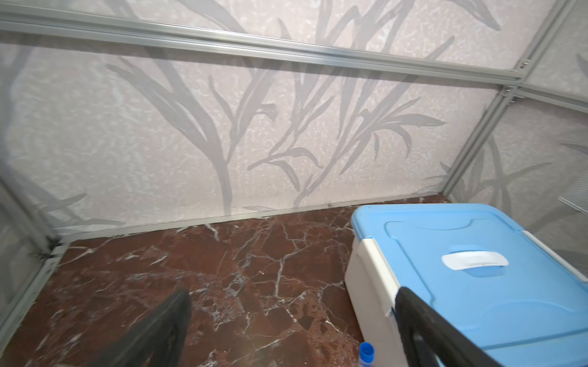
dist the spot at pixel <422, 87> to the spot at pixel <127, 174>? (Unit: inches) A rough figure will do. Number only.
29
dist the spot at pixel <516, 140> to the spot at pixel <120, 148>? (Unit: inches) A rough figure will do. Number only.
41
dist the spot at pixel <436, 127> to the spot at pixel <502, 109>? (Unit: inches) A rough figure will do. Number only.
8
I want to know how far the spot at pixel <127, 174> is from the camera. (Unit: inches) A rough figure will do. Number only.
18
Work out how far the spot at pixel <516, 140> is from the camera's viewpoint. (Unit: inches) A rough figure will do. Number only.
24
i need the depth for the spot at pixel <422, 87>
(Unit: inches) A rough figure will do. Number only.
22
please estimate depth for the spot at pixel <381, 157>
(Unit: inches) A rough figure will do. Number only.
25
what is distance of the spot at pixel <120, 148> to the camera
(Unit: inches) A rough figure will do. Number only.
17
